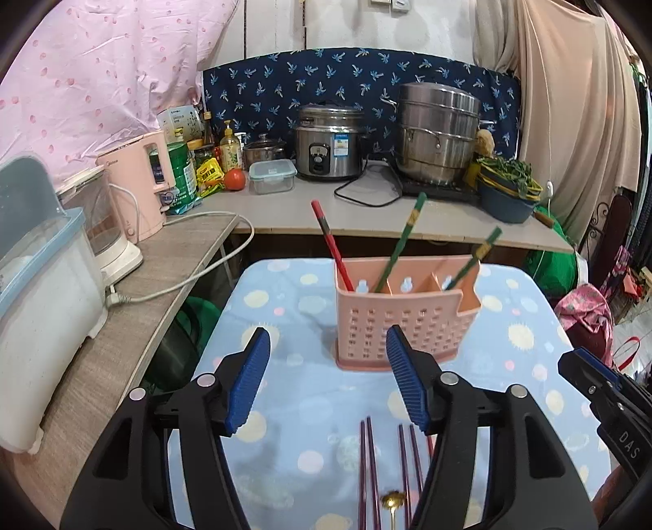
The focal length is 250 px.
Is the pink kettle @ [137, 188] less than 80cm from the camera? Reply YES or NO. YES
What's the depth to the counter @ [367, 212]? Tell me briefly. The counter @ [367, 212] appears at a camera distance of 64.0cm.
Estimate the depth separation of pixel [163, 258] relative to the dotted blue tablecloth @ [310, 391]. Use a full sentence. Pixel [163, 258] sits deeper in the scene than the dotted blue tablecloth @ [310, 391], by 13.4cm.
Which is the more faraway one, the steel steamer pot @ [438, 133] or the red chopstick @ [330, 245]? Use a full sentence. In terms of distance to the camera, between the steel steamer pot @ [438, 133] and the red chopstick @ [330, 245] the larger belongs to the steel steamer pot.
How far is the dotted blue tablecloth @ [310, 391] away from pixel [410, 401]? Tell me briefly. The dotted blue tablecloth @ [310, 391] and pixel [410, 401] are 26.0cm apart.
